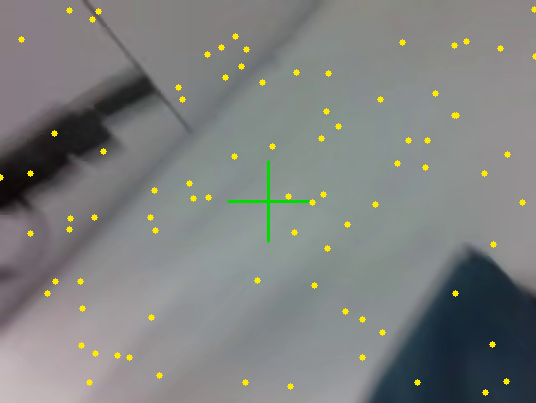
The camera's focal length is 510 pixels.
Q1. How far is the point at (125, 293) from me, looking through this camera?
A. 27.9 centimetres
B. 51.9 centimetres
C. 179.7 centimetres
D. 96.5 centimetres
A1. B

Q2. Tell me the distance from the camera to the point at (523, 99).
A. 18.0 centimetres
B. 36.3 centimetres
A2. B

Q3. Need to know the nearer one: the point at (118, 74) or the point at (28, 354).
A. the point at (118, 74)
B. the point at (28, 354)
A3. B

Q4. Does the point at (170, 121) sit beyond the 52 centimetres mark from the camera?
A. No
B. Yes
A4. B

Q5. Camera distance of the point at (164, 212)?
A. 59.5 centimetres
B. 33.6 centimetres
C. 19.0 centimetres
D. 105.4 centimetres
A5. A

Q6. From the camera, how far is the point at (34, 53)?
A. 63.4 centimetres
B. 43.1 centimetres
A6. A

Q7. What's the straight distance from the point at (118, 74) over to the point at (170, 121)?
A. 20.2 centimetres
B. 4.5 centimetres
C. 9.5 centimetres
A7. C

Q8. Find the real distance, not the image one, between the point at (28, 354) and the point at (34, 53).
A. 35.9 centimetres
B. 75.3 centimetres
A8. A

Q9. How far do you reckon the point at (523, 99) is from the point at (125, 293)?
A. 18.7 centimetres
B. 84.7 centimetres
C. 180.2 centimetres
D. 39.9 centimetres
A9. D

